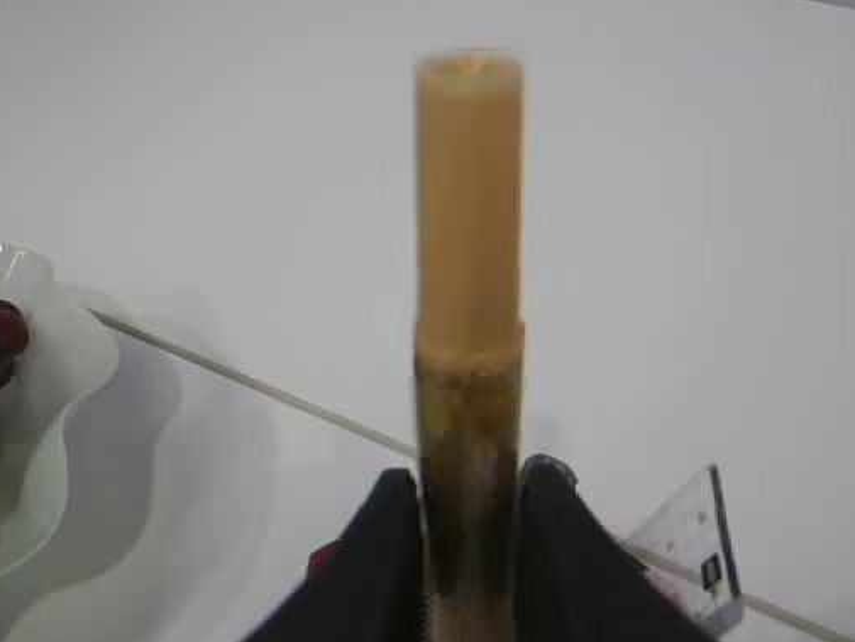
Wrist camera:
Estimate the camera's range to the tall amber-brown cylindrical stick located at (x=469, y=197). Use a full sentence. In this image, the depth of the tall amber-brown cylindrical stick is roughly 92mm.
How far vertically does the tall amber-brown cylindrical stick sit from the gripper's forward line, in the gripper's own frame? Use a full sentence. For the arm to point straight at the tall amber-brown cylindrical stick, its up/down shift in the gripper's own frame is 47mm up.
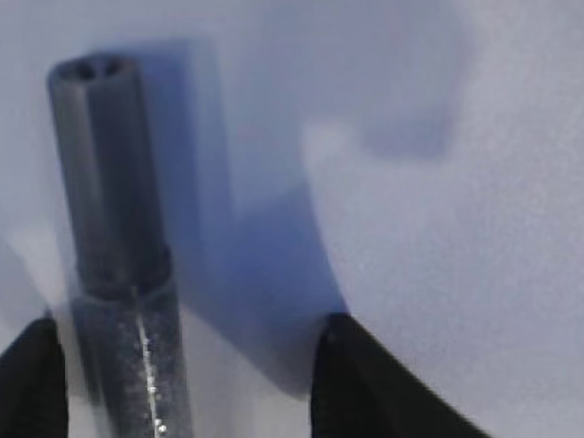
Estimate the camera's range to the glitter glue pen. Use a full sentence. In this image, the depth of the glitter glue pen is roughly 107mm.
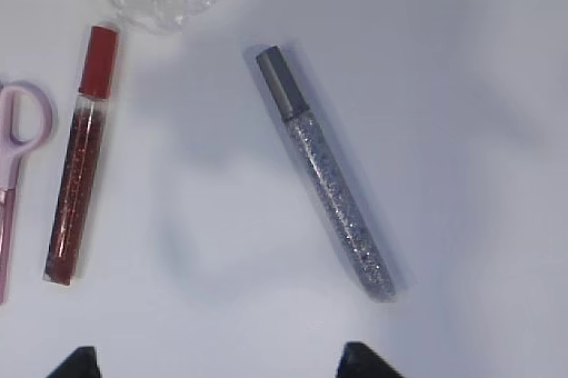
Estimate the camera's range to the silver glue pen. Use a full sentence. In this image, the depth of the silver glue pen is roughly 253mm.
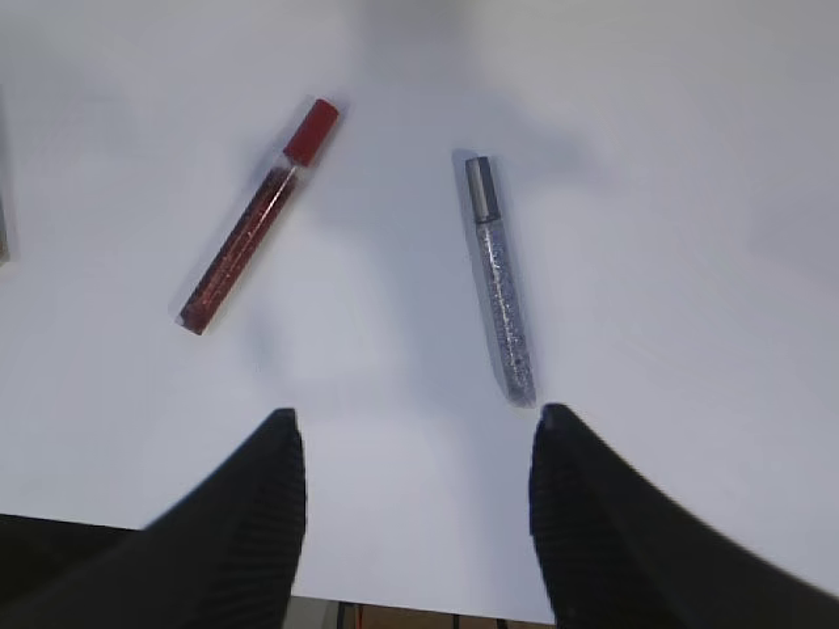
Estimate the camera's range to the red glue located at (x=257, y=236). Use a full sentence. In this image, the depth of the red glue located at (x=257, y=236) is roughly 315mm.
